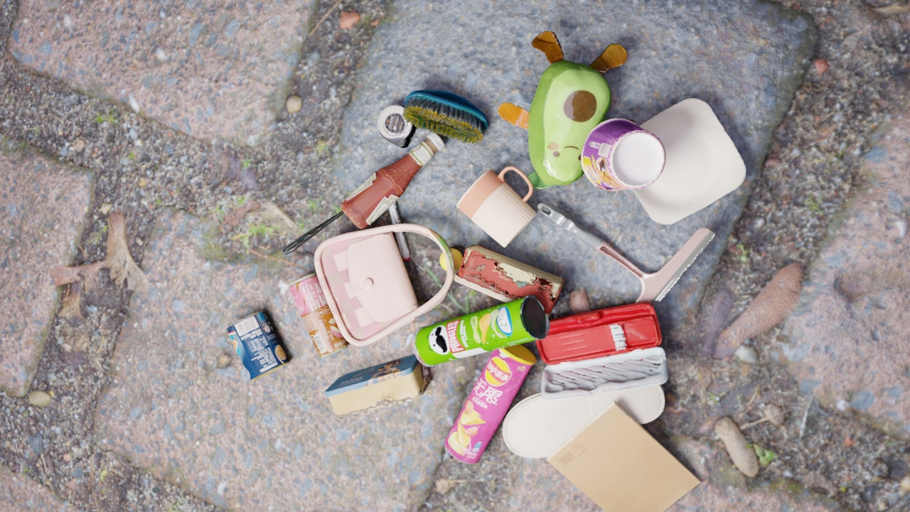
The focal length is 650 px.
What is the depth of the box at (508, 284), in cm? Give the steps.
Endpoints: (461, 262), (557, 299)
Actual size ~ 16.9 cm
Apparent size = sqrt((557 - 461)**2 + (299 - 262)**2) = 103 px
Depth = focal length * actual size / apparent size = 650 * 16.9 / 103 = 106.7 cm
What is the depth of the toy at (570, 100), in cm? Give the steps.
Endpoints: (611, 44), (555, 185)
Actual size ~ 24.1 cm
Apparent size = sqrt((611 - 555)**2 + (185 - 44)**2) = 152 px
Depth = focal length * actual size / apparent size = 650 * 24.1 / 152 = 103.1 cm
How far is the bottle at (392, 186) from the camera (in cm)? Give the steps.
Endpoints: (350, 220), (440, 136)
Actual size ~ 20.9 cm
Apparent size = sqrt((440 - 350)**2 + (220 - 136)**2) = 123 px
Depth = focal length * actual size / apparent size = 650 * 20.9 / 123 = 110.4 cm
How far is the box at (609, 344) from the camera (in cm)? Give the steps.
Endpoints: (540, 354), (662, 339)
Actual size ~ 19.5 cm
Apparent size = sqrt((662 - 540)**2 + (354 - 339)**2) = 123 px
Depth = focal length * actual size / apparent size = 650 * 19.5 / 123 = 103.0 cm
